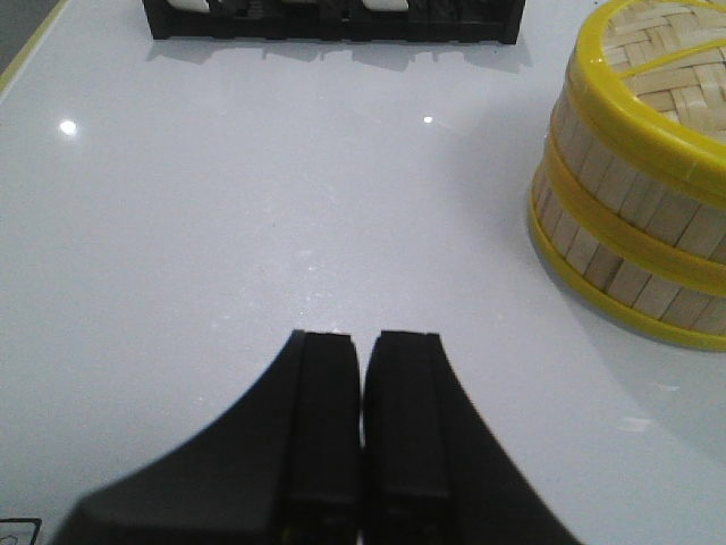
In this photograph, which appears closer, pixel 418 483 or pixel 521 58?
pixel 418 483

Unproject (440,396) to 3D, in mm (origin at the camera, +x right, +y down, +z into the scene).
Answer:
(13, 26, 96)

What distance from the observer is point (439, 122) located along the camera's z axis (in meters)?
0.527

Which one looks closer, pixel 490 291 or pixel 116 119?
pixel 490 291

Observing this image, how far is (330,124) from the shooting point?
1.712 ft

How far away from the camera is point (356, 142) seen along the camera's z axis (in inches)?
19.85

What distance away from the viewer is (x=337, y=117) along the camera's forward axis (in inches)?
20.81

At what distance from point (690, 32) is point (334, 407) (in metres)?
0.348

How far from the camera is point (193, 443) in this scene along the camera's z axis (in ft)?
0.252

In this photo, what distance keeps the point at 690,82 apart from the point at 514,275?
0.163 meters

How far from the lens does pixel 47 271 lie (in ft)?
1.311

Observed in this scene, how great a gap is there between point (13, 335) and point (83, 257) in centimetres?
7.1

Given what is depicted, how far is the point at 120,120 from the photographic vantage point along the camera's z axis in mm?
519

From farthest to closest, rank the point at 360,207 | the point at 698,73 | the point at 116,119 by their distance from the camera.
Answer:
the point at 116,119
the point at 360,207
the point at 698,73

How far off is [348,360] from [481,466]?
0.034m

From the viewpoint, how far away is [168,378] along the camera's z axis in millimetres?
344

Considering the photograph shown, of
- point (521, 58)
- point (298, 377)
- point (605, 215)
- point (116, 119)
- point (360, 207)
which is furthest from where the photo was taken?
point (521, 58)

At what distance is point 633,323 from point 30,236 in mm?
436

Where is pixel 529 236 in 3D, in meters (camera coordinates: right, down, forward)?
(0.127, -0.008, 0.430)

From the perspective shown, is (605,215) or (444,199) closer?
(605,215)

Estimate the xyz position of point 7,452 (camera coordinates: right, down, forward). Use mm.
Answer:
(-199, 114, 312)

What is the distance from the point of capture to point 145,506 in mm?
64

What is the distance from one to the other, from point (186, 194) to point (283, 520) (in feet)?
1.353
